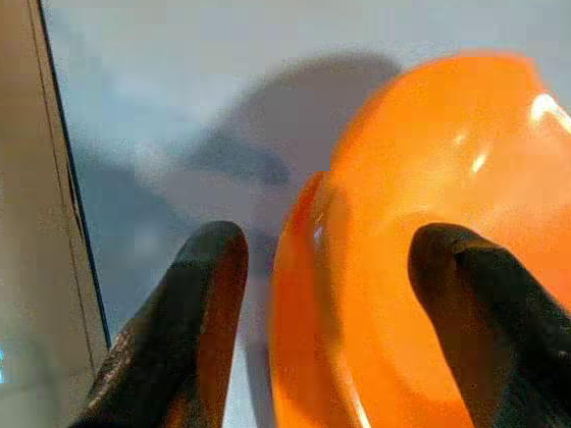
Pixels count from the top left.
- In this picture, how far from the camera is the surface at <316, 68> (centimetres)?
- 19.2 cm
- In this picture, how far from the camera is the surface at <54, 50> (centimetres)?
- 14.7 cm
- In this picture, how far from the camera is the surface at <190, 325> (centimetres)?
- 6.3 cm
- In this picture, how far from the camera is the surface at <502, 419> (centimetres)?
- 6.4 cm
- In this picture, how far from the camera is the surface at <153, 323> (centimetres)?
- 6.3 cm
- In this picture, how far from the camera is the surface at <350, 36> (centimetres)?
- 20.9 cm
